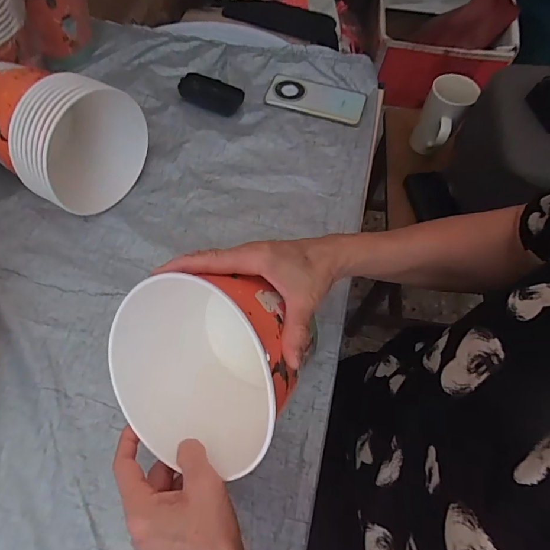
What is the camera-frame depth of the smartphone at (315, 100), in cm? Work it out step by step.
Edges: (269, 87), (363, 111)
Real size across the view: about 16.6 cm
Size in the image = sqrt((363 - 269)^2 + (111 - 87)^2) = 97 px
Focal length: about 390 px
Depth = focal length * real size / size in the image = 390 * 16.6 / 97 = 66.7 cm
